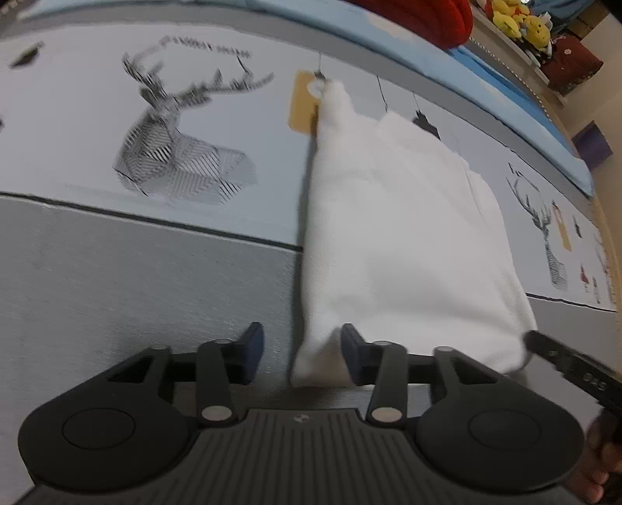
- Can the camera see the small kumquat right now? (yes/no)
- no
